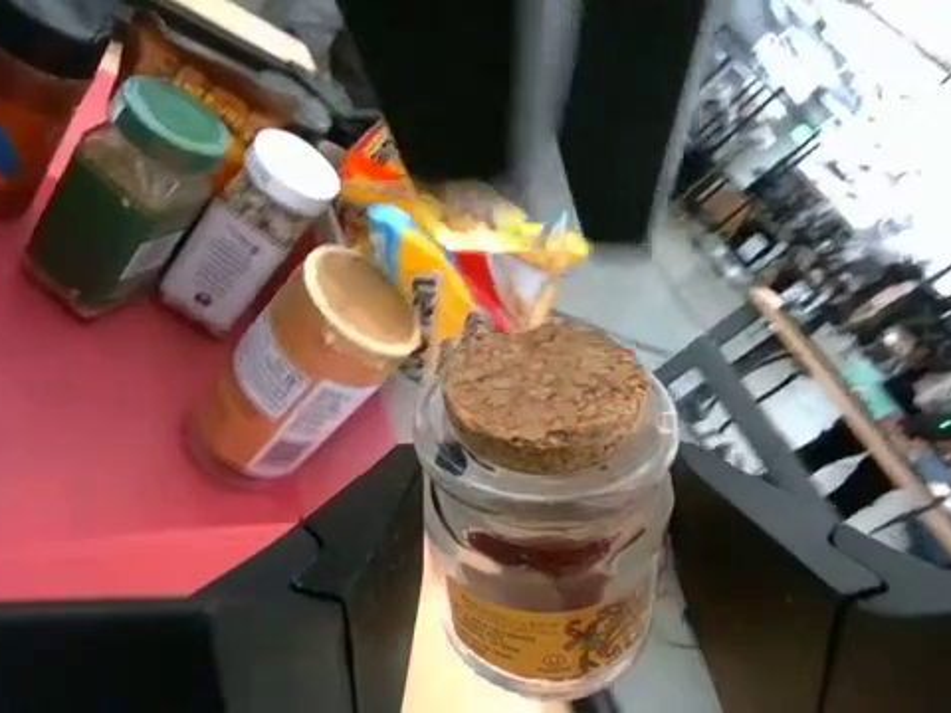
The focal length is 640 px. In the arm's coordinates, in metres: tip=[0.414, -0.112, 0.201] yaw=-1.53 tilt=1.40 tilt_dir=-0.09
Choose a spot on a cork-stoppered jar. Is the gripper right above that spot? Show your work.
Cork-stoppered jar: pixel (549, 504)
Spot straight below the gripper: (543, 467)
Gap right in the image ≈ -0.010 m
Gap up in the image ≈ -0.023 m
Image right, in the arm's axes = (cos(yaw), sin(yaw)) = (cos(-1.53), sin(-1.53)) = (0.041, -0.999)
Image up, in the arm's axes = (-sin(yaw), cos(yaw)) = (0.999, 0.041)
Move = gap right × image right + gap up × image up = -0.010 × (0.041, -0.999) + (-0.023) × (0.999, 0.041) = (-0.023, 0.009) m
Target = tip + move = (0.414, -0.112) + (-0.023, 0.009) = (0.391, -0.103) m
Length of the move = √((-0.023)² + 0.009²) = 0.025 m
Lined up (within 0.02 m)? 0.025 ≥ 0.02, so no
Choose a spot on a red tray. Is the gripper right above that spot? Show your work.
Red tray: pixel (22, 476)
Spot straight below the gripper: (543, 467)
Gap right in the image ≈ -0.085 m
Gap up in the image ≈ 0.095 m
Image right, in the arm's axes = (cos(yaw), sin(yaw)) = (cos(-1.53), sin(-1.53)) = (0.041, -0.999)
Image up, in the arm's axes = (-sin(yaw), cos(yaw)) = (0.999, 0.041)
Move = gap right × image right + gap up × image up = -0.085 × (0.041, -0.999) + 0.095 × (0.999, 0.041) = (0.091, 0.089) m
Target = tip + move = (0.414, -0.112) + (0.091, 0.089) = (0.505, -0.023) m
Length of the move = √(0.091² + 0.089²) = 0.127 m
Lined up (within 0.02 m)? 0.127 ≥ 0.02, so no
